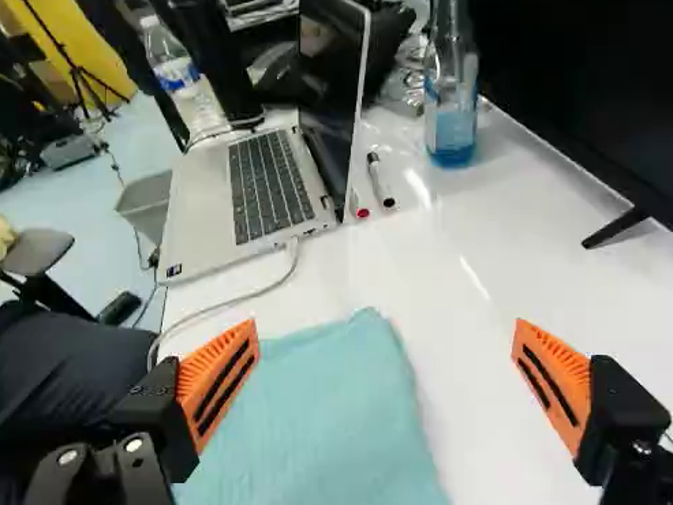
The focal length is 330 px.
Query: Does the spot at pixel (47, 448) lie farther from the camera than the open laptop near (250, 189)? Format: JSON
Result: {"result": true}
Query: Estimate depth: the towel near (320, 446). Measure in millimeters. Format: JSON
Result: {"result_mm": 231}
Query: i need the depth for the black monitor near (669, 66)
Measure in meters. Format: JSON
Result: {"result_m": 0.205}
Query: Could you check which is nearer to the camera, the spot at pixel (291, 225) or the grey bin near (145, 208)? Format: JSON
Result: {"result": "spot at pixel (291, 225)"}
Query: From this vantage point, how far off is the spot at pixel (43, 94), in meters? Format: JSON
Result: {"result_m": 2.692}
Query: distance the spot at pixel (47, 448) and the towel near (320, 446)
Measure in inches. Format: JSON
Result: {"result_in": 25.3}
